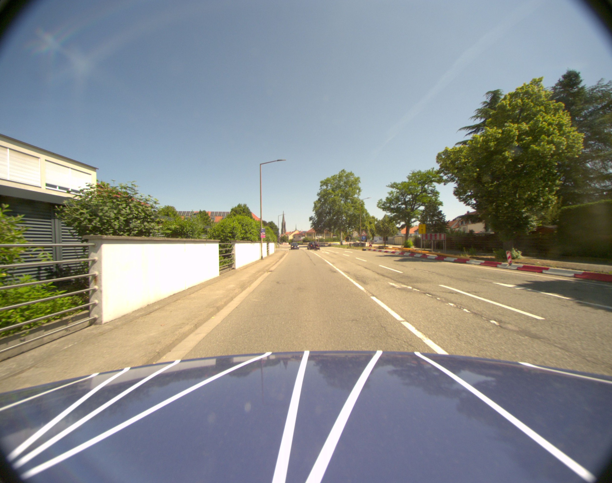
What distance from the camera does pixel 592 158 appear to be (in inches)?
779

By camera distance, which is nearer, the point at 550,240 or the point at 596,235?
the point at 596,235

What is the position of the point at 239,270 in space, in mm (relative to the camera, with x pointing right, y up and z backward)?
(-3886, -1509, -12367)

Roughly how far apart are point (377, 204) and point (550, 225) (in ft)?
75.5

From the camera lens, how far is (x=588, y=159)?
76.4 ft

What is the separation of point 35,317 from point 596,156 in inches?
1444

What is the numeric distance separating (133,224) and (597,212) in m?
23.1

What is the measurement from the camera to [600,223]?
500 inches

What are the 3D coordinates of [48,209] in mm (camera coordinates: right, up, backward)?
(-7154, 955, -5932)

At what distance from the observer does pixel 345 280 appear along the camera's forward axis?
8785 mm

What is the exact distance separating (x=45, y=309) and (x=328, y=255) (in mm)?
21344

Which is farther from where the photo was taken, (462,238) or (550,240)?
(462,238)

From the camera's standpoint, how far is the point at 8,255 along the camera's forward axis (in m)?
3.12

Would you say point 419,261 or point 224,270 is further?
point 419,261

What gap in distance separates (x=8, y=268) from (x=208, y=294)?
163 inches

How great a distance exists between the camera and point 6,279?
8.94 ft

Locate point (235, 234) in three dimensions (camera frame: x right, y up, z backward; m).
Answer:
(-4.00, 0.51, -11.99)

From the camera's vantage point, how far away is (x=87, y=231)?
434cm

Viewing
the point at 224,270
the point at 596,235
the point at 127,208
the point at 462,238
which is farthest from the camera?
the point at 462,238

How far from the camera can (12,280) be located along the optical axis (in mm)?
2796

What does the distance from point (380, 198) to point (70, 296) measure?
4105 centimetres

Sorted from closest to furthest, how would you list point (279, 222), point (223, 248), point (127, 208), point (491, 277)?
point (127, 208) → point (491, 277) → point (223, 248) → point (279, 222)

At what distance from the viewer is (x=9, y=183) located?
49.5 ft
